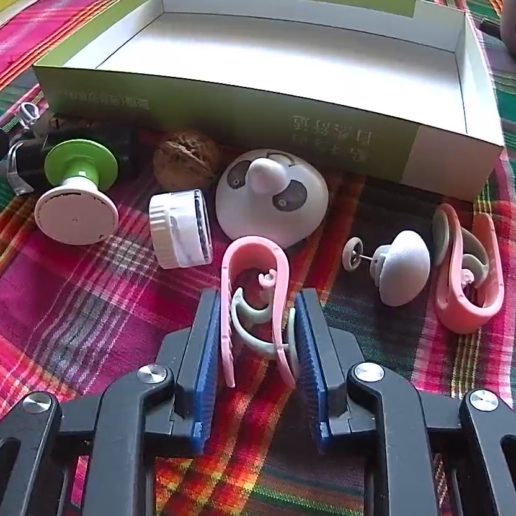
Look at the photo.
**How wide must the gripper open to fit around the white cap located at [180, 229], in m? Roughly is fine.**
about 0.02m

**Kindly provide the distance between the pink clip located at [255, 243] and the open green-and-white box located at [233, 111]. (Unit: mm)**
about 65mm

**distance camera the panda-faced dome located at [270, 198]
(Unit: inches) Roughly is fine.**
about 5in

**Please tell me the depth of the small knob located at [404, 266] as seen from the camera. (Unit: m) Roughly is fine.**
about 0.11m

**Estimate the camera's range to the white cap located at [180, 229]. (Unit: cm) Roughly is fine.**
about 12cm

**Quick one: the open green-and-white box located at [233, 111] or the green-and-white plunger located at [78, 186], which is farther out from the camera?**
the open green-and-white box

